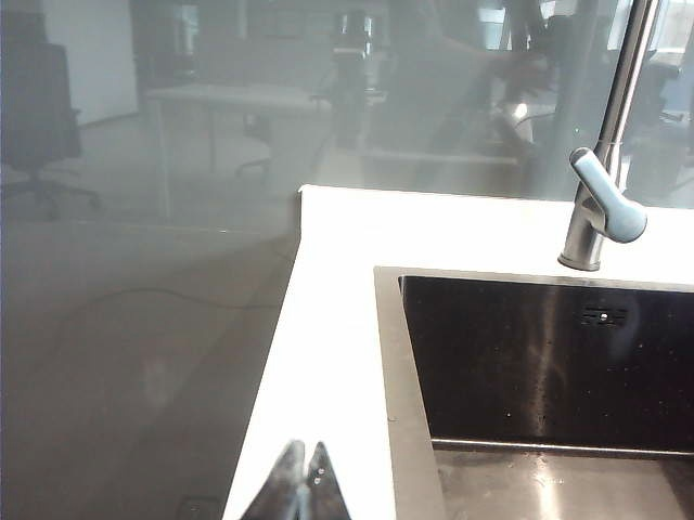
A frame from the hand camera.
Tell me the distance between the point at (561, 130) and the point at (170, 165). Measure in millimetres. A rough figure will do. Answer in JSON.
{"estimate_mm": 483}
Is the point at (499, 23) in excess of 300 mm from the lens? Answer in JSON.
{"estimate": true}
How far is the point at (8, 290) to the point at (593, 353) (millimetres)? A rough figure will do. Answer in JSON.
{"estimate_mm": 730}
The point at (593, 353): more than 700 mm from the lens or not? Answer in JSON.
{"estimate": false}
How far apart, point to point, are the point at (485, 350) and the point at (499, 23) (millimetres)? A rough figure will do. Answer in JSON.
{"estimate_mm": 371}
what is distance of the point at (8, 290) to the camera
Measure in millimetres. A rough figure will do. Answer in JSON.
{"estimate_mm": 656}
